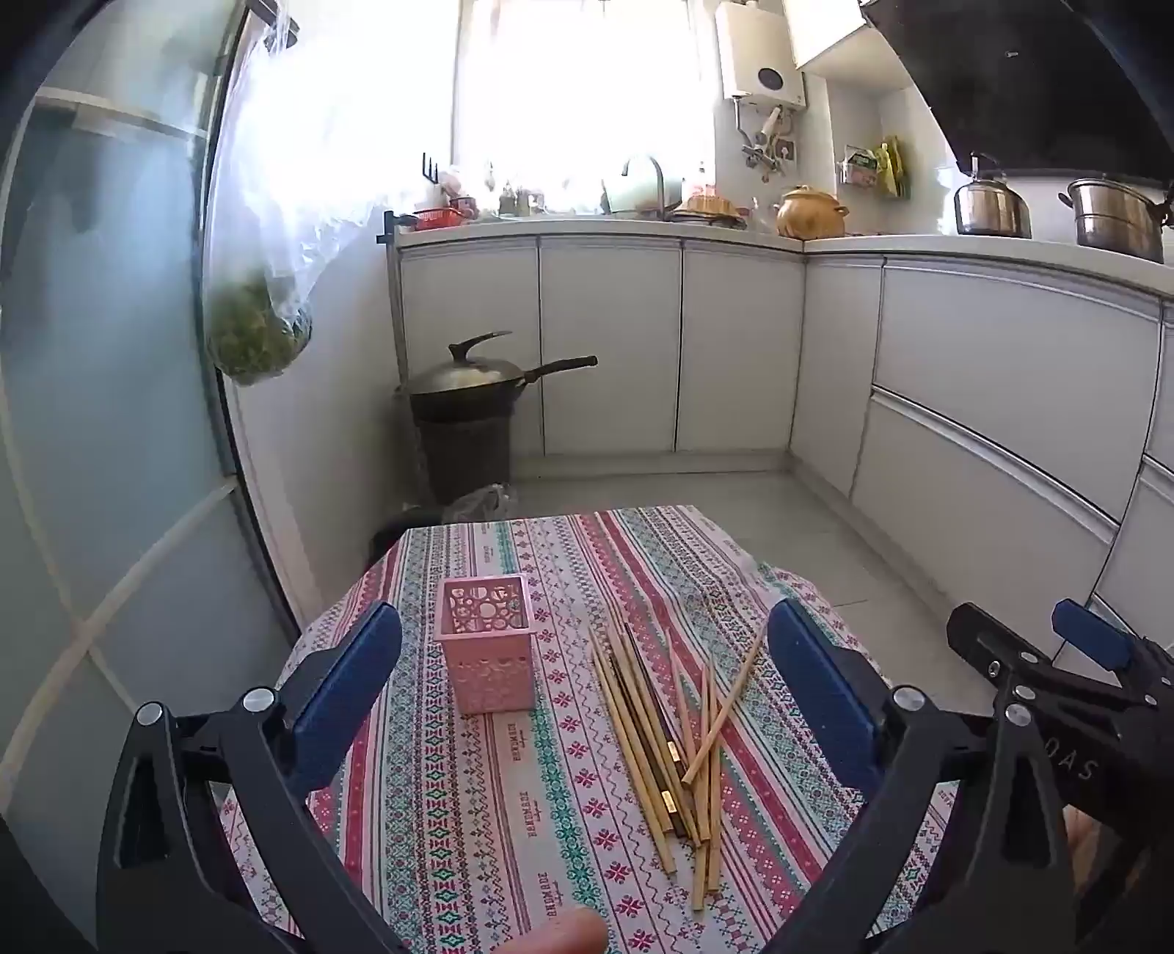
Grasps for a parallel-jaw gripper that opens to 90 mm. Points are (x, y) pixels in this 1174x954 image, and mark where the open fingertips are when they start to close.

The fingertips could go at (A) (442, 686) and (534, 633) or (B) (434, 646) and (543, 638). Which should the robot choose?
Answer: B

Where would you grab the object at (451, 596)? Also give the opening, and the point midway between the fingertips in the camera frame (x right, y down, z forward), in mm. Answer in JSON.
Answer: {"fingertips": [[434, 644], [542, 632]], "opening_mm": 90, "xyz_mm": [-80, 129, 348]}

